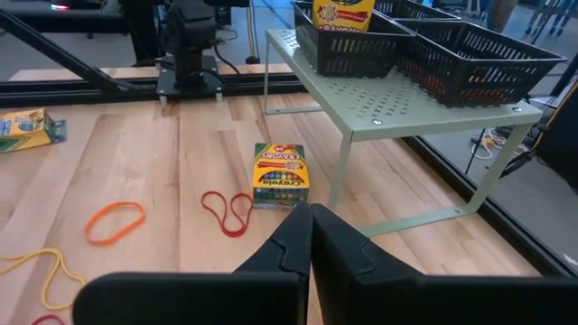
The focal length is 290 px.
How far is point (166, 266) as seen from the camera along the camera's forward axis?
0.30 m

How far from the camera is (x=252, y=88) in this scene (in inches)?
24.63

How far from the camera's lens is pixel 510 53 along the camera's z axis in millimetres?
323

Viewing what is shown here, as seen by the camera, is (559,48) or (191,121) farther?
(559,48)

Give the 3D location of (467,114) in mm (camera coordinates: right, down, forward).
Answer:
(180, -50, 289)

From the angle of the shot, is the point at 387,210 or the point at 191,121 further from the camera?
the point at 191,121

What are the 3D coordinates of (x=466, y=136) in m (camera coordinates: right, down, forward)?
(1.408, -0.217, 2.272)

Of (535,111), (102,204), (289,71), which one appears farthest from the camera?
(289,71)

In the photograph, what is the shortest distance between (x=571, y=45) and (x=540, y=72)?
4855 millimetres

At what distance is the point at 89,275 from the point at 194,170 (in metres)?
0.18

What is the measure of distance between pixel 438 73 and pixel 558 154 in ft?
7.59

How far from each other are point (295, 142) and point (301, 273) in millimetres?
450

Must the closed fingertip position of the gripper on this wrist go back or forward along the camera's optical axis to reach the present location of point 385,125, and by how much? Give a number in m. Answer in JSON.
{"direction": "forward", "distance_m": 0.151}

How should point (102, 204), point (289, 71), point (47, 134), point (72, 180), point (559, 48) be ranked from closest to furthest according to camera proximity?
point (102, 204), point (72, 180), point (47, 134), point (289, 71), point (559, 48)

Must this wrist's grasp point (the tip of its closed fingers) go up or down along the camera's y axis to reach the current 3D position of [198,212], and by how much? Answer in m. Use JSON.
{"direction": "down", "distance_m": 0.041}

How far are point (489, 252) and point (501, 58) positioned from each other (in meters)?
0.23

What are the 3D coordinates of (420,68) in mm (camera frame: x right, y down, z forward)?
(148, -106, 321)

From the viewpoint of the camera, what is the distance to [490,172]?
1.218 ft

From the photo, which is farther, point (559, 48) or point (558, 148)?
point (559, 48)

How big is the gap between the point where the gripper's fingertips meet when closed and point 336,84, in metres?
0.25

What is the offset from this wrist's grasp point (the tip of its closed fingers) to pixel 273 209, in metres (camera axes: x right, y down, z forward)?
(-0.027, 0.040, 0.266)

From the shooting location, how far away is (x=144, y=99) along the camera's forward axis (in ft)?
1.88

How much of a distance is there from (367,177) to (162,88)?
42.2cm

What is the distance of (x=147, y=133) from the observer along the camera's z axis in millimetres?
489

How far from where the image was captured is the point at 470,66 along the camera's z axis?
0.26 meters

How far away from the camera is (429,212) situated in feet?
1.29

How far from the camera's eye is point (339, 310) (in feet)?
0.22
